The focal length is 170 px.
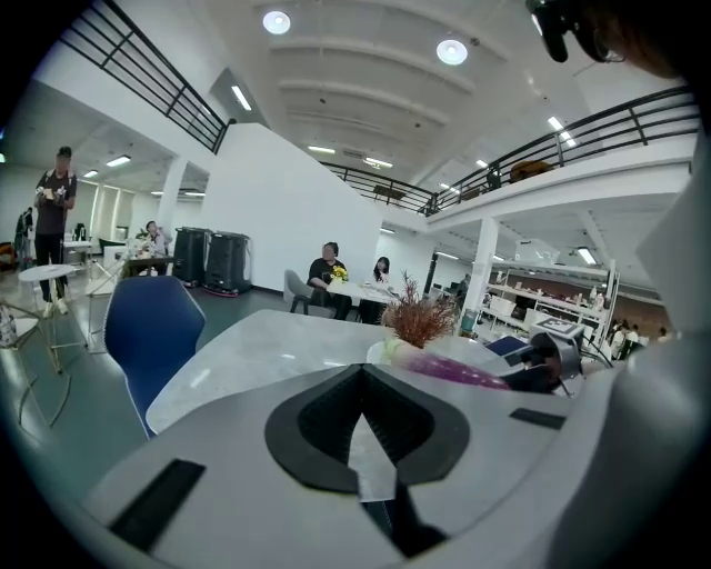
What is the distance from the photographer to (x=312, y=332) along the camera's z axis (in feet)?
2.025

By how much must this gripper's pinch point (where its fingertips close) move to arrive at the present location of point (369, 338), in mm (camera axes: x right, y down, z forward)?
(39, 178, 566)

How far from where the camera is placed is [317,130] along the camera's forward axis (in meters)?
5.576

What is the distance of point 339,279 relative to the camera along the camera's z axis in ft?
5.958

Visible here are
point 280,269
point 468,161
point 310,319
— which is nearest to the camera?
point 310,319

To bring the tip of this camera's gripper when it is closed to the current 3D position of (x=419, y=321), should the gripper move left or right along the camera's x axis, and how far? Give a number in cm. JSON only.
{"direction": "right", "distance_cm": 15.9}

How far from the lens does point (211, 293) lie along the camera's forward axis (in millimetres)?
2374

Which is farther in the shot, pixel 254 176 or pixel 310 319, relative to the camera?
pixel 254 176

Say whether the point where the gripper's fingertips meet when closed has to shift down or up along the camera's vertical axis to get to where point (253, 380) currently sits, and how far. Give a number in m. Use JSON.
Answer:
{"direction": "down", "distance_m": 0.169}

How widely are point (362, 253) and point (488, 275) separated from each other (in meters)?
2.461

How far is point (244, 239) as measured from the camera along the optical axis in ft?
8.618

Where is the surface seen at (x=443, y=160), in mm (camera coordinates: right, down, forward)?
(3023, -4317, 4765)

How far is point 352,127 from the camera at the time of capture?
17.003 feet

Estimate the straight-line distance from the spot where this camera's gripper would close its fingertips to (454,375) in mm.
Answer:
107

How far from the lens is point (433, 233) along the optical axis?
197.83 inches

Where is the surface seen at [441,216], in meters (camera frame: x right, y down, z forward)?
(2.263, -1.810, 4.102)

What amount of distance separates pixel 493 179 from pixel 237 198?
553.3 centimetres

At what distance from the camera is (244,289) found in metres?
2.852

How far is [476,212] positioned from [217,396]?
414.2cm

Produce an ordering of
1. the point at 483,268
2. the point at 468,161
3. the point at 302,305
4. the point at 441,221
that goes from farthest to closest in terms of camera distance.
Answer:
the point at 468,161 > the point at 441,221 > the point at 483,268 > the point at 302,305

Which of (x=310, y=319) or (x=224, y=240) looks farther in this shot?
(x=224, y=240)

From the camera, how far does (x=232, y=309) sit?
2113mm

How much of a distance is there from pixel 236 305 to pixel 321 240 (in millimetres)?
1933

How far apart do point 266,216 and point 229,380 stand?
137.16 inches

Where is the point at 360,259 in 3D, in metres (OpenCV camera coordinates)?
(0.052, -0.479, 3.409)

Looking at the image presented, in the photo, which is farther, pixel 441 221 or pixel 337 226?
pixel 441 221

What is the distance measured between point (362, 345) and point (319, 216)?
308.7cm
